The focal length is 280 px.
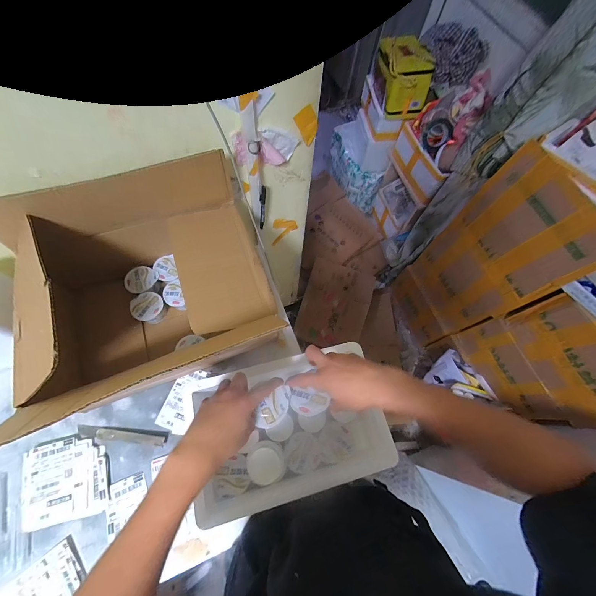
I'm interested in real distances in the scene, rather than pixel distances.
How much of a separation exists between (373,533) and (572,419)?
0.934 m

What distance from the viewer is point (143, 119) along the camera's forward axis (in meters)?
0.469

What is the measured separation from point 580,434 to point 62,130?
146.3 cm

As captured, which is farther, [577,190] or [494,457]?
[577,190]

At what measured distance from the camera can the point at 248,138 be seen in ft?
1.779

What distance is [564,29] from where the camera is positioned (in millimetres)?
681

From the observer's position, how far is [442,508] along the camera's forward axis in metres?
0.952

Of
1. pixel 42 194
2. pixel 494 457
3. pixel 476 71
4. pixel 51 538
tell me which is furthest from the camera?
pixel 476 71

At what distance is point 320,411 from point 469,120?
4.161 feet

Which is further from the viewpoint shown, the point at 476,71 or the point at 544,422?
the point at 476,71

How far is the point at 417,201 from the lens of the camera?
1.273 metres

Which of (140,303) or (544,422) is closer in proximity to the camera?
(140,303)

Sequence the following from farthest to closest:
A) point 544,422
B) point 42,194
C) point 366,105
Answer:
point 366,105 → point 544,422 → point 42,194

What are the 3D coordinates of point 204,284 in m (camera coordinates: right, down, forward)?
(-0.181, -0.026, 0.535)

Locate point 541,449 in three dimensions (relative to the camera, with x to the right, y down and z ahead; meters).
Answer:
(0.254, 0.158, 0.288)

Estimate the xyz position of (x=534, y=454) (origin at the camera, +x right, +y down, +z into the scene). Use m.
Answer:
(0.247, 0.163, 0.288)

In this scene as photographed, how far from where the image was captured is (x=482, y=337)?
1066mm

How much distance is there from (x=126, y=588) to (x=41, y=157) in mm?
588

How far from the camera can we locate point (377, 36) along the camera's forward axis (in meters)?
1.703

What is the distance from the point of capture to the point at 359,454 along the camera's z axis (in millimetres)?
508

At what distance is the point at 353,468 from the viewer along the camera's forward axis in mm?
492

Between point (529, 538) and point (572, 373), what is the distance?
0.792 metres

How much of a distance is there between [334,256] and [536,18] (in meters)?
1.068
